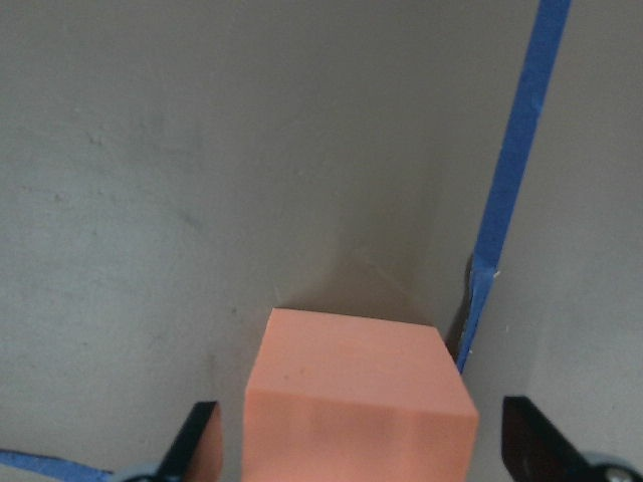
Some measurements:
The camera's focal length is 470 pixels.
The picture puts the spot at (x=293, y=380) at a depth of 126mm.
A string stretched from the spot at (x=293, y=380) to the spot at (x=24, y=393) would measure 131mm.
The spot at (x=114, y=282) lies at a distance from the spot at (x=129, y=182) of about 39mm.
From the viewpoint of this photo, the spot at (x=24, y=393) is 188mm away.
